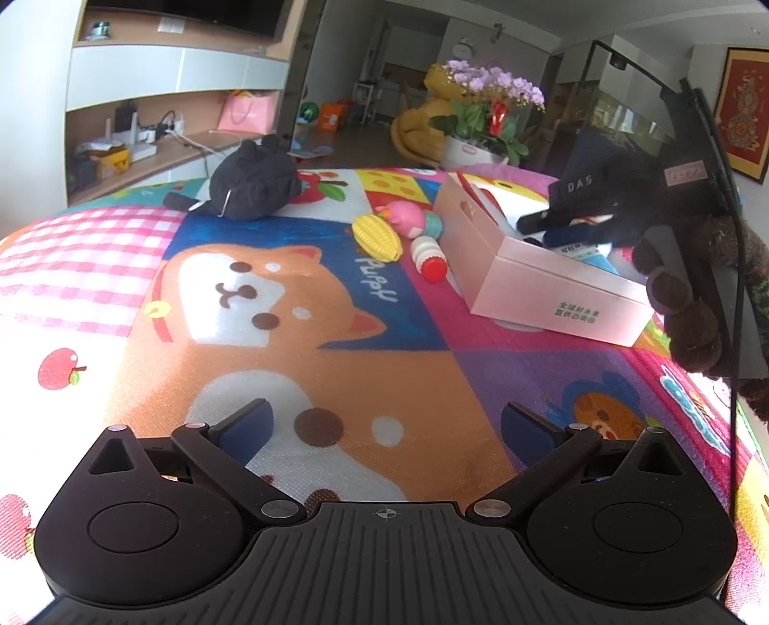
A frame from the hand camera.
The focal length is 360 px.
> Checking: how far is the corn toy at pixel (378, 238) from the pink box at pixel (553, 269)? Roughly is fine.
6 in.
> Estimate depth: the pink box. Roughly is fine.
10 in.
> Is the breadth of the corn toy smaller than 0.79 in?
No.
